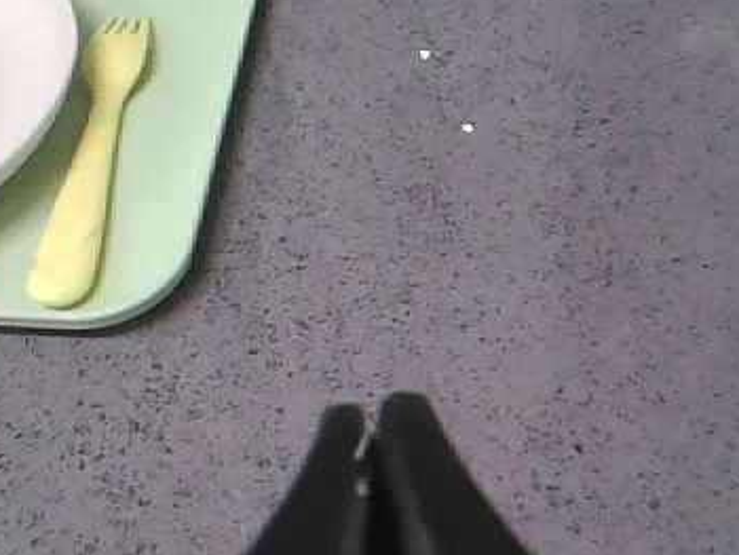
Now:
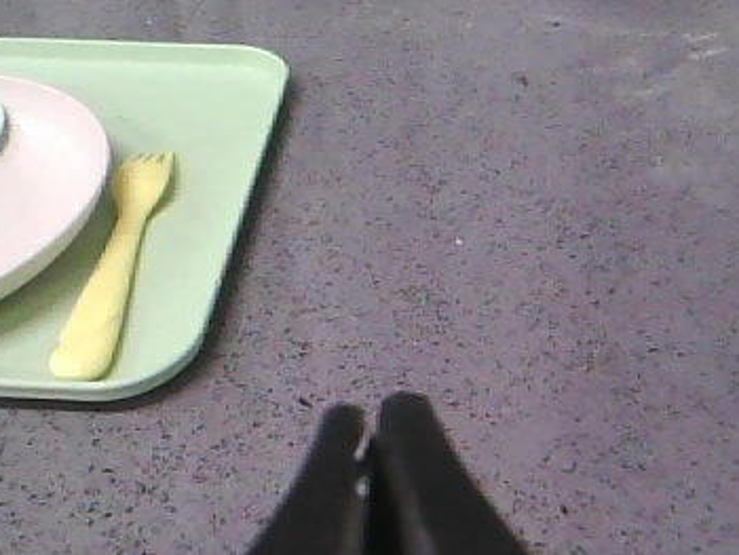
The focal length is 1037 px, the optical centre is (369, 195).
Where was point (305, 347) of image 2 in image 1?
[301, 258]
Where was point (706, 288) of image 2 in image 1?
[735, 183]
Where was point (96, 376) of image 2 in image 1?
[78, 299]
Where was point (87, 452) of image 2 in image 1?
[74, 385]
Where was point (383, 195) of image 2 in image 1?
[383, 68]
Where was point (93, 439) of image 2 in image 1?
[80, 370]
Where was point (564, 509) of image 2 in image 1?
[579, 448]
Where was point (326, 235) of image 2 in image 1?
[322, 120]
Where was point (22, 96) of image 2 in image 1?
out of view
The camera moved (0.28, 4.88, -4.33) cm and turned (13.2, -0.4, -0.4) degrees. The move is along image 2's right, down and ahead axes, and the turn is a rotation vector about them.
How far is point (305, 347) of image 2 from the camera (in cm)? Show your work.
Same point in image 1: (301, 258)
Lens distortion: small
Without the rotation = (301, 258) rotated by (-13.2, 0.4, 0.4) degrees = (304, 505)
Shift in y = 505 - 347 = 158 px
Pixels from centre = 505 - 195 = 310 px
Depth = (focal length · move down - pixels from centre · move ahead) / shift = (1037 · 4.88 - 310 · (-4.33)) / 158 = (5060.56 - (-1342.3)) / 158 = 6402.86 / 158 = 40.5 cm
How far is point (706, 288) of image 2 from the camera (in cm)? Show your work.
Same point in image 1: (735, 183)
Lens distortion: small
Without the rotation = (735, 183) rotated by (-13.2, 0.4, 0.4) degrees = (752, 429)
Shift in y = 429 - 288 = 141 px
Pixels from centre = 429 - 195 = 234 px
Depth = (focal length · move down - pixels from centre · move ahead) / shift = (1037 · 4.88 - 234 · (-4.33)) / 141 = (5060.56 - (-1013.22)) / 141 = 6073.78 / 141 = 43.1 cm
